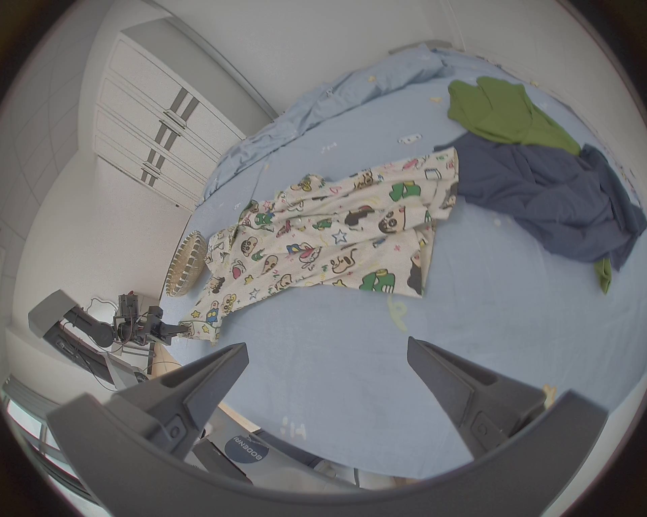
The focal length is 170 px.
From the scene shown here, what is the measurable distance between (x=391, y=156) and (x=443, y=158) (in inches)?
4.58

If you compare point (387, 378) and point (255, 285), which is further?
point (255, 285)

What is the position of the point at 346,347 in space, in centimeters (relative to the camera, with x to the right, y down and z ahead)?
(3.1, 11.8, 21.8)

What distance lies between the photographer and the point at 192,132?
1.027 m

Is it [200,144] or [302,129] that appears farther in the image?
[200,144]

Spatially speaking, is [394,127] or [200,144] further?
[200,144]

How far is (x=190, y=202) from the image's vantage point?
184.7 cm

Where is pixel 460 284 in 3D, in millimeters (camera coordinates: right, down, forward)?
(164, 31, 174)

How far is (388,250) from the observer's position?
23.3 centimetres

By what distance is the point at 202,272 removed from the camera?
0.571 metres

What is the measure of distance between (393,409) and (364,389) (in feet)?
0.139

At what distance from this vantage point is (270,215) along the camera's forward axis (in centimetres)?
35.7

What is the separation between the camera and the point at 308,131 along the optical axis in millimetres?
589

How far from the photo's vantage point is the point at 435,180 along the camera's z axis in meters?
0.228

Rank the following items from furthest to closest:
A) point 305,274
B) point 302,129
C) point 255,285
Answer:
1. point 302,129
2. point 255,285
3. point 305,274

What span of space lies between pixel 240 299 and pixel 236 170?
2.581 ft

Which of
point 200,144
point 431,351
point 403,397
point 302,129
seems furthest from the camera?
point 200,144

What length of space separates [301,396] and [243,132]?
159.2 centimetres

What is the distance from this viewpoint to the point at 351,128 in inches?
17.28

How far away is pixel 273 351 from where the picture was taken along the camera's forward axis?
27.4cm

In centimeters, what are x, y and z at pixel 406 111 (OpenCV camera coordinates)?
(22.0, -39.0, 35.0)

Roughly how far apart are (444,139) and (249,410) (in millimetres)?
640

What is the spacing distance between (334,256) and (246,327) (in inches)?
9.24
